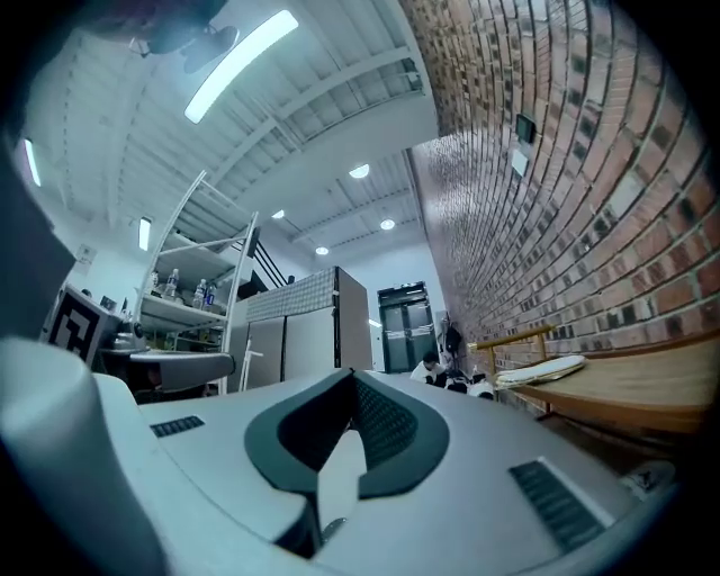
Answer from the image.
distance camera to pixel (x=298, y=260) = 7.0 m
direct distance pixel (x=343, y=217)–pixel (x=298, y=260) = 2.6 m
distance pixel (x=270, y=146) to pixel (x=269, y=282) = 4.0 m
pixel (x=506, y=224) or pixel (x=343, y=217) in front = pixel (x=506, y=224)
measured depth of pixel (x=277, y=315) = 2.3 m
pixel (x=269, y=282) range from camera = 4.9 m
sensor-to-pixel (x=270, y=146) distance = 1.5 m
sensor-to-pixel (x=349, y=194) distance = 5.4 m
